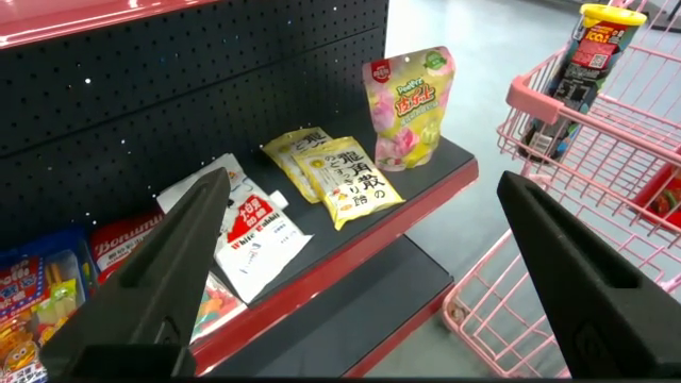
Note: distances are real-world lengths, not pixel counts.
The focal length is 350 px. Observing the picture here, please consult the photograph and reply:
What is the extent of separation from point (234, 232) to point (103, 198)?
236 millimetres

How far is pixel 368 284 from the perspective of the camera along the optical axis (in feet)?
2.94

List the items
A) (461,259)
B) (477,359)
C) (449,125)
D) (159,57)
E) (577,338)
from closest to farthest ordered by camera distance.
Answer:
(577,338) < (159,57) < (477,359) < (461,259) < (449,125)

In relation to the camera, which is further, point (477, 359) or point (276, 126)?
point (477, 359)

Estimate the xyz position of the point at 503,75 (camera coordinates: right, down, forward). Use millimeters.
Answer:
(967, -747, 2026)

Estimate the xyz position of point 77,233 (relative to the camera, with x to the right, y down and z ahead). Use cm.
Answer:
(-40.2, 4.8, 52.6)

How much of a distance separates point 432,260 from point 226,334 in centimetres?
63.4

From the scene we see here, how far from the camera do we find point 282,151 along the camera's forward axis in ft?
2.19

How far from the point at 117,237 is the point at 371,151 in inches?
18.25

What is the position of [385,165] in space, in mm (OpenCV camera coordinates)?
(85, -66, 643)

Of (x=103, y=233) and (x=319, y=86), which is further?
(x=319, y=86)

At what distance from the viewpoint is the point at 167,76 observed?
51.9 cm

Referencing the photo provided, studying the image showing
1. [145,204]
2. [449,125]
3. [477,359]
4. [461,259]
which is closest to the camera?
[145,204]

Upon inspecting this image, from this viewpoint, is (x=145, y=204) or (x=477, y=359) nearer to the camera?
(x=145, y=204)

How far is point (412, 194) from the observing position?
607 mm

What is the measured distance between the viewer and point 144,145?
1.807ft

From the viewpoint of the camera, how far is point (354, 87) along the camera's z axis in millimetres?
767

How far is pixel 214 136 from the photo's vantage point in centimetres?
62.1

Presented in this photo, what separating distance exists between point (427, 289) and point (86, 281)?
716 mm

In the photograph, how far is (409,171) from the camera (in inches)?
25.36

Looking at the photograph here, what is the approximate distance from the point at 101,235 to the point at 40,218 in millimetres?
80

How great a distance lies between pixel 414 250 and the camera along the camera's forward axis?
964mm

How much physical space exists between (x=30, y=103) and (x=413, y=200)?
0.56m
